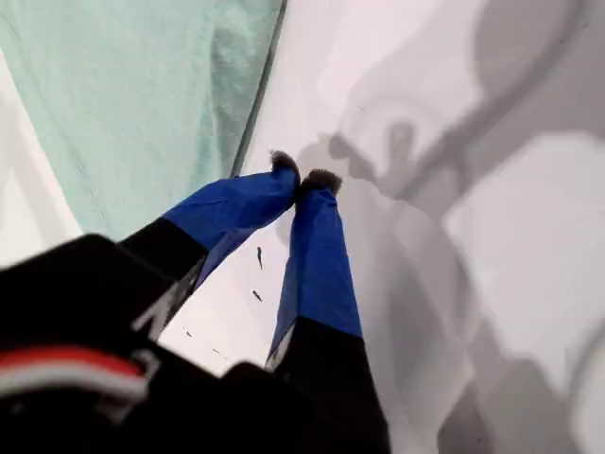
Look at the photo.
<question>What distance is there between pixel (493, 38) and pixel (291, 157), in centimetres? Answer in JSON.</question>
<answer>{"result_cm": 8.3}</answer>
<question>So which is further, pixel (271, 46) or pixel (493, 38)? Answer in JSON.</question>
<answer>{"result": "pixel (271, 46)"}</answer>
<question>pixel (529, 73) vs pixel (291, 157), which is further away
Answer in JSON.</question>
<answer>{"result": "pixel (291, 157)"}</answer>
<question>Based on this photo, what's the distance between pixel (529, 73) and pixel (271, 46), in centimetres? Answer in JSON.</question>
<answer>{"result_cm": 8.6}</answer>
